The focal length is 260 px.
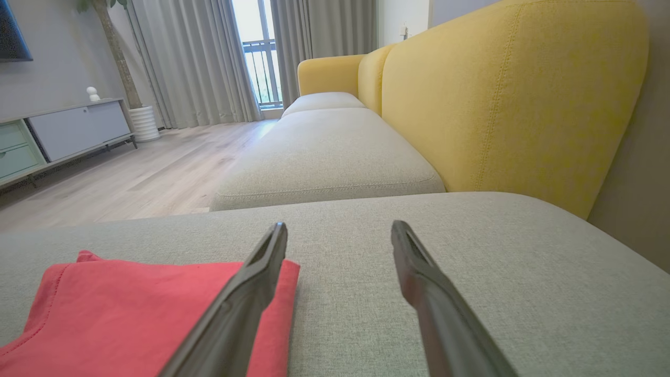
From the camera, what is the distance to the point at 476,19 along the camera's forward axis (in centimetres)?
51.5

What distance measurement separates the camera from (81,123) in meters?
2.005

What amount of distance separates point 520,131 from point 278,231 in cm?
54.5

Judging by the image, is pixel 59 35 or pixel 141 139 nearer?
pixel 59 35

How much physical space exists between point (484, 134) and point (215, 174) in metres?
1.636

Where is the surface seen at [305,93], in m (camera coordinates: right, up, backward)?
(-0.302, 1.202, -2.665)

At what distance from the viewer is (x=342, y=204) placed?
0.409 metres

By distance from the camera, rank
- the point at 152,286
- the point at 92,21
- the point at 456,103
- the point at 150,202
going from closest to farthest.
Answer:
the point at 152,286
the point at 456,103
the point at 150,202
the point at 92,21

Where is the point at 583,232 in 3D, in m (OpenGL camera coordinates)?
(0.315, -0.029, -0.314)

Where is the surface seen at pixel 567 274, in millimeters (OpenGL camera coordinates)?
(227, -63, -243)

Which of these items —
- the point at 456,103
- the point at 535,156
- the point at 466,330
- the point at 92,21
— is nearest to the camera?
the point at 466,330

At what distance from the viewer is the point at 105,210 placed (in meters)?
1.360

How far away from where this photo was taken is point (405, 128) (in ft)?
3.196

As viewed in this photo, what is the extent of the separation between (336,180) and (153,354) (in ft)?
1.521

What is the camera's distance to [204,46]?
10.255ft

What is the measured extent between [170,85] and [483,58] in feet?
13.002

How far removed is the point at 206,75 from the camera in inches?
129.78

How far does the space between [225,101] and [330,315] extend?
388.1 cm

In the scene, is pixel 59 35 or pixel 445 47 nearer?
pixel 445 47

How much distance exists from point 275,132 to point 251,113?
9.382 feet

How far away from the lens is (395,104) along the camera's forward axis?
113.6 centimetres

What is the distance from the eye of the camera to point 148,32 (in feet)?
9.911
